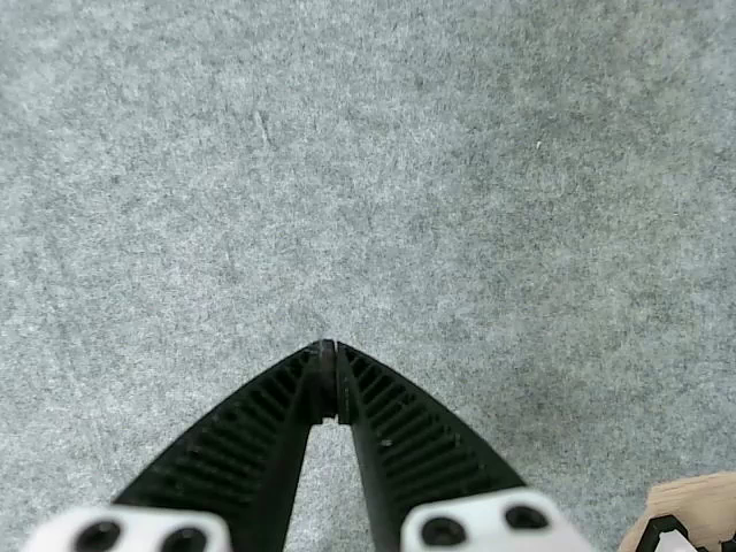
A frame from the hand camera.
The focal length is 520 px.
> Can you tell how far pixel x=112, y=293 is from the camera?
26.9 centimetres
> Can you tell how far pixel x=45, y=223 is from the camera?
26.2 centimetres
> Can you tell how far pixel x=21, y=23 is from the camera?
24.8 centimetres
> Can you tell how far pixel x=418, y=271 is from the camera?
26.8 centimetres
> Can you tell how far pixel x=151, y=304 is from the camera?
27.0 centimetres
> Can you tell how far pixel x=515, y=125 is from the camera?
25.8 centimetres
